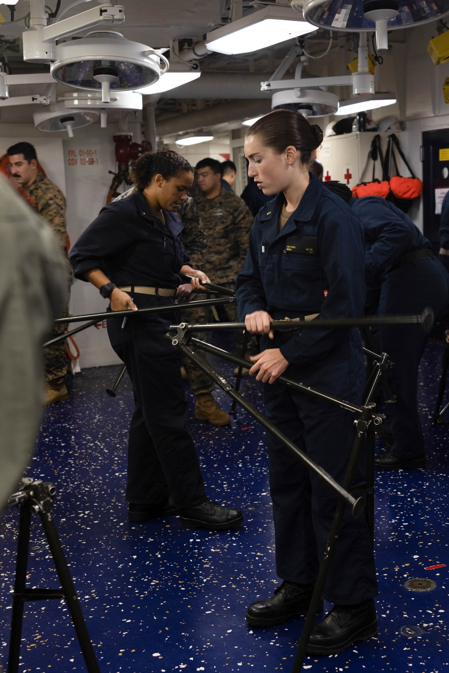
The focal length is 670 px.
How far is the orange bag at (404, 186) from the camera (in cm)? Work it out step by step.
Edges: (389, 186), (422, 188)
Actual size ≈ 35.4 cm
Size in pixels = √((422 - 389)² + (188 - 186)²) = 33 px
Depth = focal length × actual size / size in pixels = 670 × 35.4 / 33 = 718.7 cm
